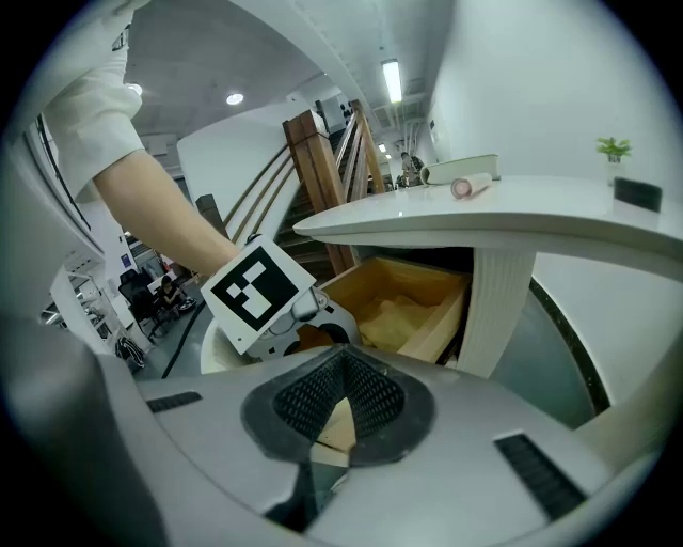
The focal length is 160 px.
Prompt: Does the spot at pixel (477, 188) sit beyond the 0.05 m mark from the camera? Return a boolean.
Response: True

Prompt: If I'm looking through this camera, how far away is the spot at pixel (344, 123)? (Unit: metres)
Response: I'd say 5.05 m.

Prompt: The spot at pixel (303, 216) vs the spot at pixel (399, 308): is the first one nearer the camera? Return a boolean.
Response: False

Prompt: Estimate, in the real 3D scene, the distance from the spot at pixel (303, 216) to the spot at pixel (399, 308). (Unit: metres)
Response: Roughly 2.17 m.

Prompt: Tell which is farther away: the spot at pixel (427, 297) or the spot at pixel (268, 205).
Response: That would be the spot at pixel (268, 205).

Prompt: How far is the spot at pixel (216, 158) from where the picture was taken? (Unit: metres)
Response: Somewhere near 1.45 m.

